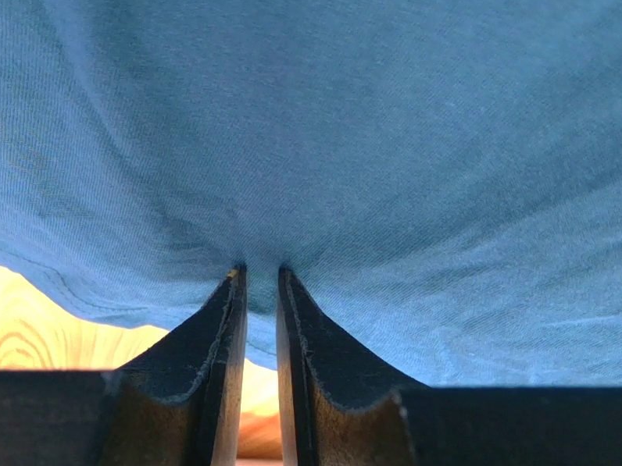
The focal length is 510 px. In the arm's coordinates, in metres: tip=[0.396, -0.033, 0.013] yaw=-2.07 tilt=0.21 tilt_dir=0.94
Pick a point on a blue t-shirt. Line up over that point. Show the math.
Blue t-shirt: pixel (433, 117)
Spot straight below the gripper: (266, 269)
Gap right in the picture ≈ 0.034 m
Gap up in the picture ≈ 0.059 m
Picture right, in the arm's axes = (cos(yaw), sin(yaw)) = (cos(-2.07), sin(-2.07)) = (-0.479, -0.878)
Picture up, in the arm's axes = (-sin(yaw), cos(yaw)) = (0.878, -0.479)
Move = gap right × picture right + gap up × picture up = 0.034 × (-0.479, -0.878) + 0.059 × (0.878, -0.479) = (0.036, -0.058) m
Target = tip + move = (0.396, -0.033) + (0.036, -0.058) = (0.432, -0.091) m
Distance to move = √(0.036² + (-0.058)²) = 0.068 m
Already lined up (within 0.02 m)? 0.068 ≥ 0.02, so no
